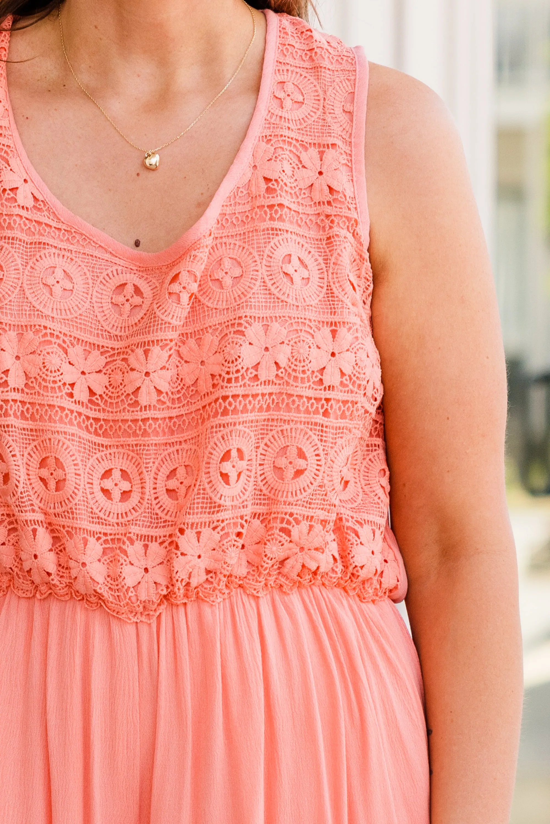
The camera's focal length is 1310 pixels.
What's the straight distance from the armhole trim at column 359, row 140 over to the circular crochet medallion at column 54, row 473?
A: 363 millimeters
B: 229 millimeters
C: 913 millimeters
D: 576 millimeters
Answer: A
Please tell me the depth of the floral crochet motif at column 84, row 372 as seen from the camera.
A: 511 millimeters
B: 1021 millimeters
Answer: B
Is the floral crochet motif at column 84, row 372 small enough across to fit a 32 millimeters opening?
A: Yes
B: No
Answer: B
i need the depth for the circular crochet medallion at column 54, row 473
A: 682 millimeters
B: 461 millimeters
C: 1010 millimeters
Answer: C
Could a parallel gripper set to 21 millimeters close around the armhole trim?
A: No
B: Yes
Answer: B
